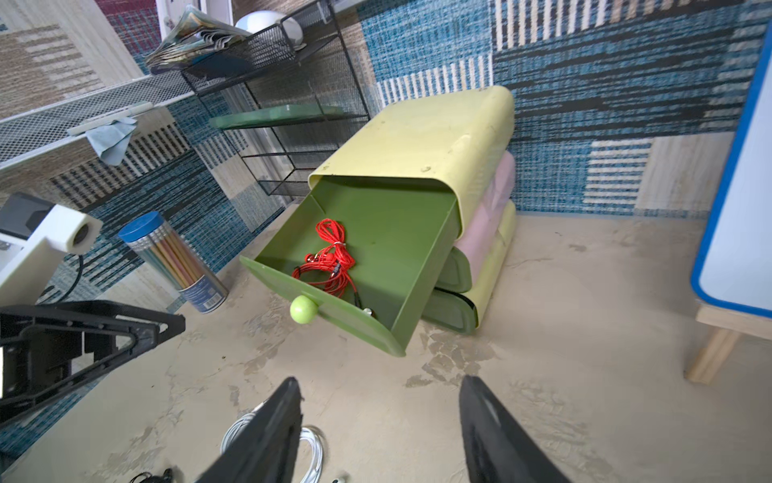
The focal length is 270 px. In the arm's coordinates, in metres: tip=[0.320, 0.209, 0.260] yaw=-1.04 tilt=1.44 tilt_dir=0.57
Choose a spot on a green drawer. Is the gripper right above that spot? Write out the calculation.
Green drawer: at (400, 220)
Going straight down, the gripper lands: below the picture
Gap right in the picture ≈ -0.001 m
Gap up in the picture ≈ 0.236 m
Picture right, in the arm's axes = (cos(yaw), sin(yaw)) = (cos(-1.04), sin(-1.04)) = (0.506, -0.862)
Picture up, in the arm's axes = (-sin(yaw), cos(yaw)) = (0.862, 0.506)
Move = gap right · picture right + gap up · picture up = -0.001 · (0.506, -0.862) + 0.236 · (0.862, 0.506) = (0.203, 0.120) m
Target = tip + move = (0.320, 0.209) + (0.203, 0.120) = (0.523, 0.329) m
Length of the move = √(0.203² + 0.120²) = 0.236 m
Lined up (within 0.02 m)? 0.236 ≥ 0.02, so no
